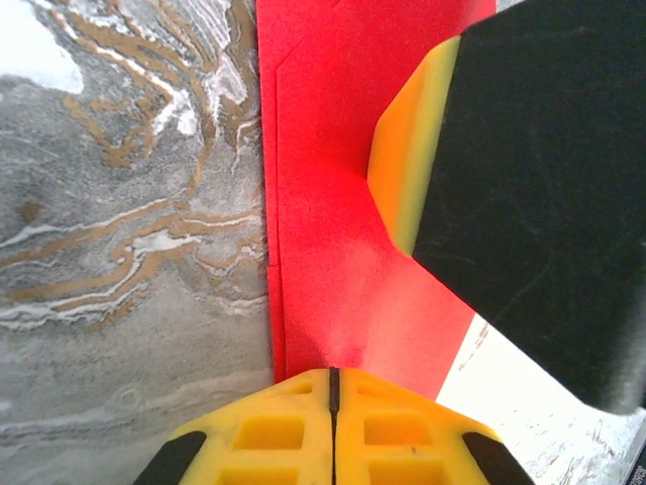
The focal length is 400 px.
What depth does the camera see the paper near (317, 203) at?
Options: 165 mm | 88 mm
88 mm
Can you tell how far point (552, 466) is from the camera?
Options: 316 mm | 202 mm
202 mm
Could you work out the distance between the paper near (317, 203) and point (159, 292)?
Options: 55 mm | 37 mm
37 mm
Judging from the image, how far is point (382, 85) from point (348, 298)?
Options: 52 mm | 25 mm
52 mm
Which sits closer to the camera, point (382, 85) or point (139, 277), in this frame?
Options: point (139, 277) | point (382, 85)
point (139, 277)
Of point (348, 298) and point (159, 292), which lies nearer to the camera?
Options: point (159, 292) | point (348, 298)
point (159, 292)
